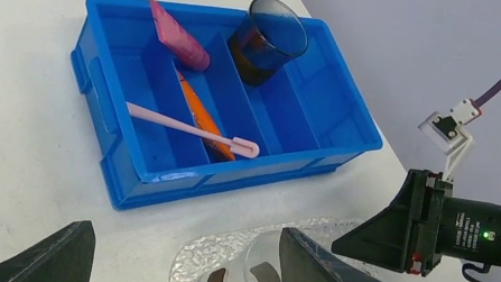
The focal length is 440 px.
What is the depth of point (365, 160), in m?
0.665
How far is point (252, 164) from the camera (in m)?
0.430
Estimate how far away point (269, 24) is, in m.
0.510
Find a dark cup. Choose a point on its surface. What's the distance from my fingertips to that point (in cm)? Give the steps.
Where the fingertips would meet: at (184, 235), depth ≈ 14.9 cm
Dark cup: at (270, 38), depth ≈ 51.3 cm
Ahead = object depth - fingertip depth = 51.3 - 14.9 = 36.4 cm
Right of the fingertips ≈ 8.8 cm
Down from the fingertips ≈ -18.7 cm
Straight-line distance = √(ahead² + right² + down²) = √(36.4² + 8.8² + (-18.7)²) = 41.9 cm
